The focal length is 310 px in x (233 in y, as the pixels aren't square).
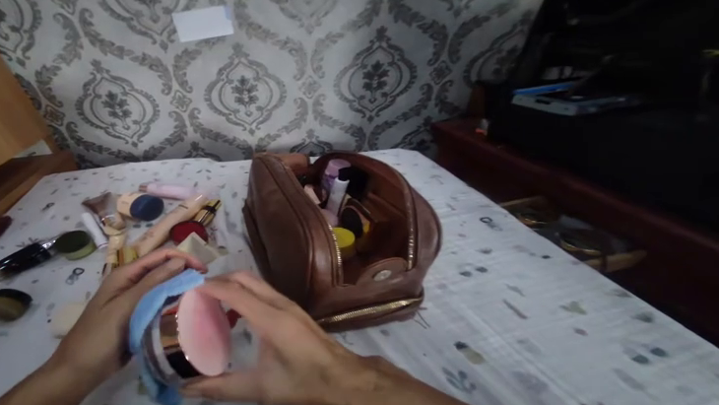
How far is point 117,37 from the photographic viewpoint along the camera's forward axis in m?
0.532

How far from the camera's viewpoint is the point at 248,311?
215 millimetres

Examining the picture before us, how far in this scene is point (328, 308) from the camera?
1.159 ft

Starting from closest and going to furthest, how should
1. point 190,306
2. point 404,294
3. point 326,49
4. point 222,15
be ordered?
1. point 190,306
2. point 404,294
3. point 222,15
4. point 326,49

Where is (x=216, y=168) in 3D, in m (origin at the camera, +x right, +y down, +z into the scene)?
(-0.318, -0.102, 0.647)

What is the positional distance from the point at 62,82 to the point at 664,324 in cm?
114.2

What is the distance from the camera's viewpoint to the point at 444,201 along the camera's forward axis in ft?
2.066

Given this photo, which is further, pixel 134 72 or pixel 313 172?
pixel 134 72

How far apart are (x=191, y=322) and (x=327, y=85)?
808 millimetres

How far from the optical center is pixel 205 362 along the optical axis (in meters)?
0.194

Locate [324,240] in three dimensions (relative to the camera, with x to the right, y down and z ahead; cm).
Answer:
(-3.4, 4.5, 29.1)

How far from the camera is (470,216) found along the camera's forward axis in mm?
594

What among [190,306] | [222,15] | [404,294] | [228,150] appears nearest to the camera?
[190,306]

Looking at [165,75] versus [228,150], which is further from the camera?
[228,150]

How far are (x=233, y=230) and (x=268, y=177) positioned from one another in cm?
17.3

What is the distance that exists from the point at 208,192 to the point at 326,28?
582 mm

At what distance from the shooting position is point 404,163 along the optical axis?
734 mm

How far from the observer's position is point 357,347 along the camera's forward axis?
357 millimetres

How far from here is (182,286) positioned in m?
0.206

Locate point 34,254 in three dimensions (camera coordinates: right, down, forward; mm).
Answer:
(-496, 116, 360)

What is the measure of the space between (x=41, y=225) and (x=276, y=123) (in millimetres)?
651

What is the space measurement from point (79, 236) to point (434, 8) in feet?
3.275

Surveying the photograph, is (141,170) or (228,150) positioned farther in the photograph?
(228,150)
